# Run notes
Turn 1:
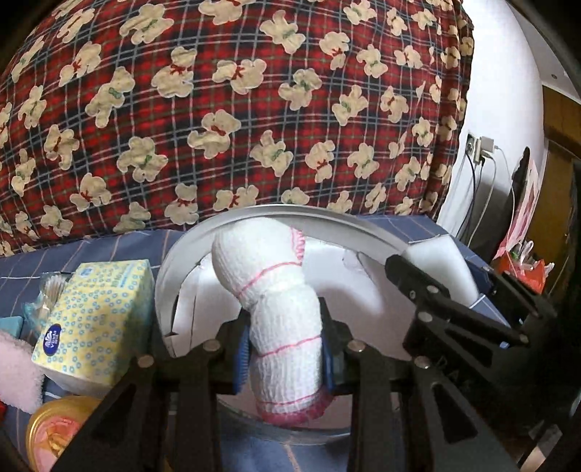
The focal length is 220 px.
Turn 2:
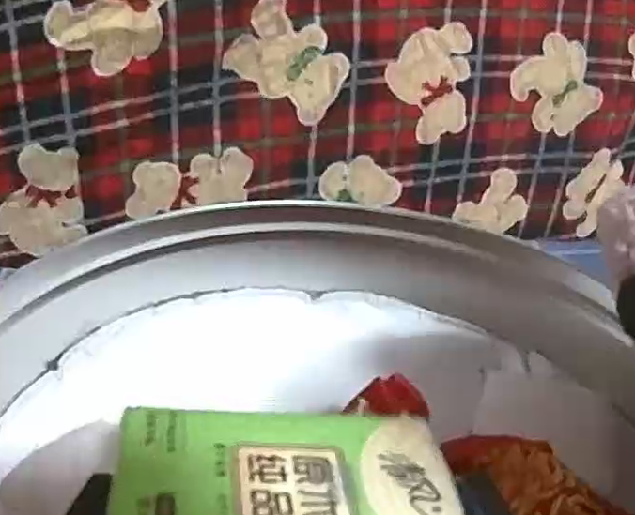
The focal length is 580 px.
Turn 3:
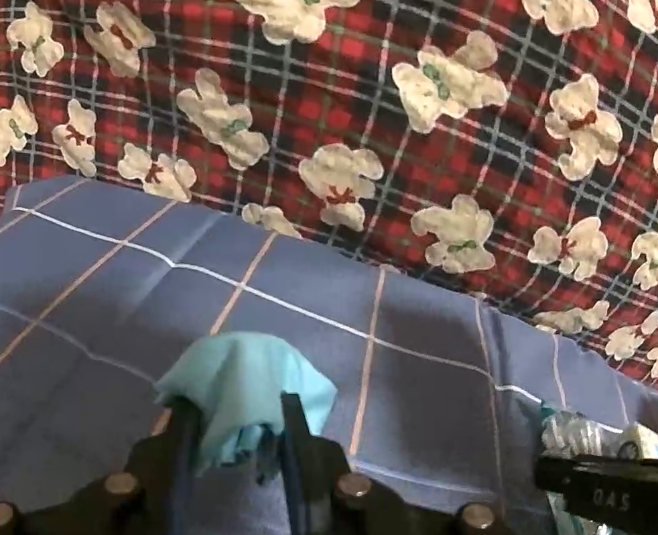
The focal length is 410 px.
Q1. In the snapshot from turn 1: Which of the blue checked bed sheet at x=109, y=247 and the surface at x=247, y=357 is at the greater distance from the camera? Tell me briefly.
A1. The blue checked bed sheet at x=109, y=247 is the farther one.

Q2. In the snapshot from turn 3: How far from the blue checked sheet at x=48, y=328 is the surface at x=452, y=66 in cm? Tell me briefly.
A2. About 28.5 cm, straight-line.

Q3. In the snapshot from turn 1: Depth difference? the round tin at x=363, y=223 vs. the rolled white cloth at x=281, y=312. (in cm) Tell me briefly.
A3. Roughly 19.5 cm.

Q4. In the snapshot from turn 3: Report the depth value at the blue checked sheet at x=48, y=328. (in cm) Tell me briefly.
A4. It's about 17.8 cm away.

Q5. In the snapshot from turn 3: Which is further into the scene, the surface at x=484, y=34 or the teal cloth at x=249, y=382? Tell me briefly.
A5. The surface at x=484, y=34, by depth.

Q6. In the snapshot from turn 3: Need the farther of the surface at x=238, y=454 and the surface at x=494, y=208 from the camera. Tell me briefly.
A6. Looks like the surface at x=494, y=208.

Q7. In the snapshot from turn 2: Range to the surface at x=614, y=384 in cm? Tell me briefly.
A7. It's about 22.1 cm away.

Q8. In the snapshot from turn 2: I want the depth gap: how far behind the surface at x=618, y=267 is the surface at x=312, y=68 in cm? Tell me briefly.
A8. Around 17.2 cm, I think.

